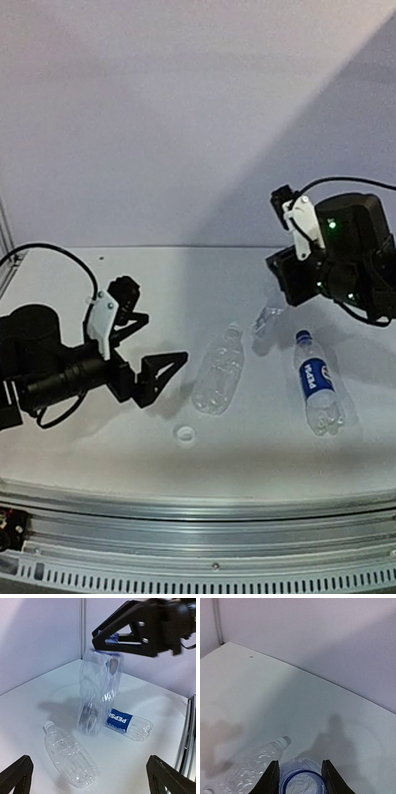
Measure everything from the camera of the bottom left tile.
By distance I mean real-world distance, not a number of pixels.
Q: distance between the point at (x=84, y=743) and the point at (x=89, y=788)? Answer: about 5.3 inches
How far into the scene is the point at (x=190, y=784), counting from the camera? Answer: about 2.1 inches
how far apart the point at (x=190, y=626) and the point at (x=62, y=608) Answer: about 27.3 inches
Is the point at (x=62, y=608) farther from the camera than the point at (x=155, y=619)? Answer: yes
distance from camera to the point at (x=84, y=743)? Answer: about 14.9 inches
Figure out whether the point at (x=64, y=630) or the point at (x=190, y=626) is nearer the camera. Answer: the point at (x=190, y=626)
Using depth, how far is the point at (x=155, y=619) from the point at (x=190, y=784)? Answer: about 5.7 inches
